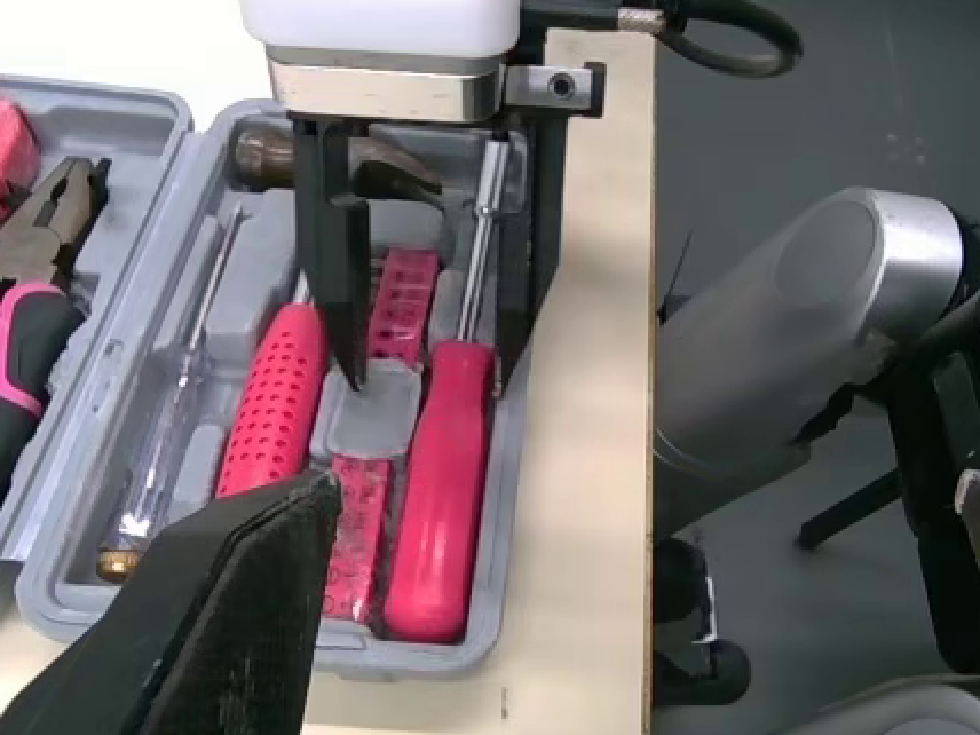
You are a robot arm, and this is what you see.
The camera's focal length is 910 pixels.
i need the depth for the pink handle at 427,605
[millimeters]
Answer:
It's roughly 223 mm from the lens.
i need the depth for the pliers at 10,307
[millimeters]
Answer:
It's roughly 261 mm from the lens.
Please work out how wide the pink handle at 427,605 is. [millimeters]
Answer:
20 mm
